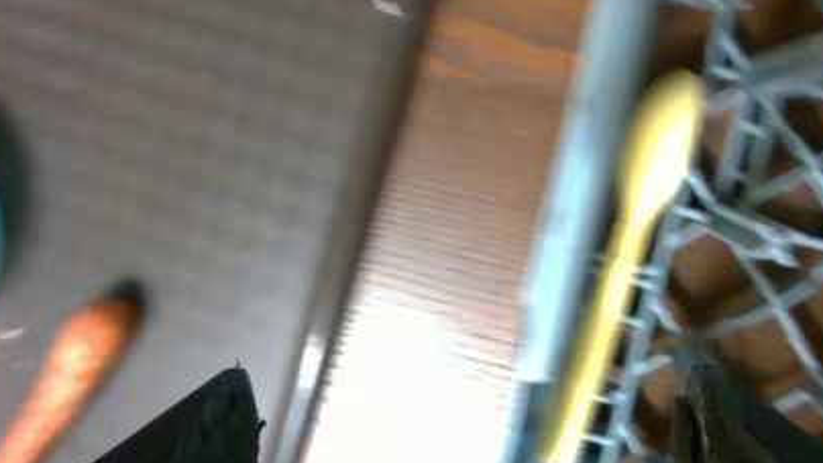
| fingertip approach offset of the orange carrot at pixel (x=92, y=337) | 170 mm. |
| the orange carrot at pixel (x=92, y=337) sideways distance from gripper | Left 167 mm. |
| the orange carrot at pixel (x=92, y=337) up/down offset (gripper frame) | Down 118 mm. |
